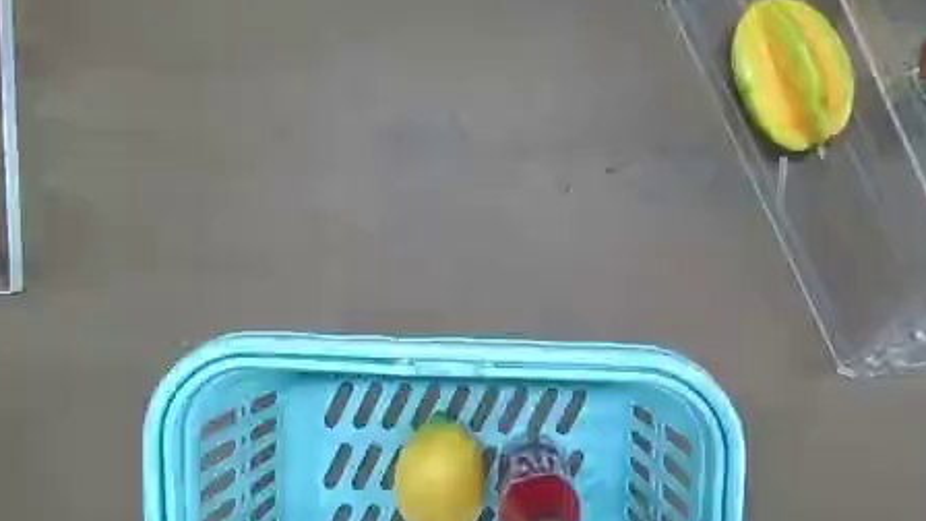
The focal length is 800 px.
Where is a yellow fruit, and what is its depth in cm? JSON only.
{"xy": [792, 67], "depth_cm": 51.3}
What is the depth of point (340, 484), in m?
0.611
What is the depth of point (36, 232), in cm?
59.1
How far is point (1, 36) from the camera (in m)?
0.573
